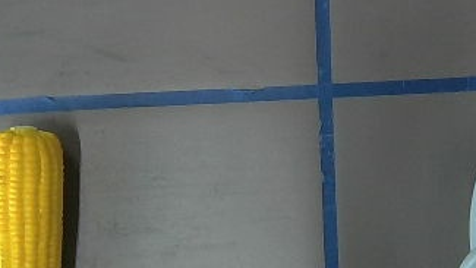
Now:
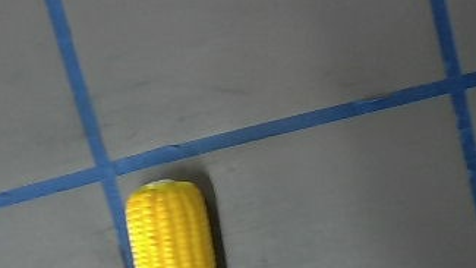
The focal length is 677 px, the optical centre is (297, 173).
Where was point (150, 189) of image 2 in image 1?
[9, 131]
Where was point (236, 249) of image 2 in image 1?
[90, 207]
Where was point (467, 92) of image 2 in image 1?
[334, 101]
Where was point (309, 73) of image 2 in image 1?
[189, 54]
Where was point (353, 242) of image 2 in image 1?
[202, 222]
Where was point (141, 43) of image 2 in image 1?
out of view
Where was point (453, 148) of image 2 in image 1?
[311, 151]
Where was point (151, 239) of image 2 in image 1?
out of view
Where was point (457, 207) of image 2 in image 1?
[305, 207]
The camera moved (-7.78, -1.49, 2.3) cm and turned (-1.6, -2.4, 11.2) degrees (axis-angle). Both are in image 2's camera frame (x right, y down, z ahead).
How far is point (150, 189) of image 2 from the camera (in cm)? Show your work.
In image 1: (9, 131)
Lens distortion: small
With the camera's turn undone = (9, 131) rotated by (1.6, 2.4, -11.2) degrees = (37, 166)
Disparity in x = 37 - 150 = -113 px
Pixels from centre = 37 - 297 = -260 px
Depth = (focal length * move right - pixels from centre * move ahead) / disparity = (677 * (-7.78) - (-260) * 2.3) / (-113) = (-5267.06 - (-598)) / (-113) = -4669.06 / (-113) = 41.3 cm
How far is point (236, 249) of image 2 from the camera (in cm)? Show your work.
In image 1: (90, 207)
Lens distortion: small
With the camera's turn undone = (90, 207) rotated by (1.6, 2.4, -11.2) degrees = (129, 224)
Disparity in x = 129 - 236 = -107 px
Pixels from centre = 129 - 297 = -168 px
Depth = (focal length * move right - pixels from centre * move ahead) / disparity = (677 * (-7.78) - (-168) * 2.3) / (-107) = (-5267.06 - (-386.4)) / (-107) = -4880.66 / (-107) = 45.6 cm
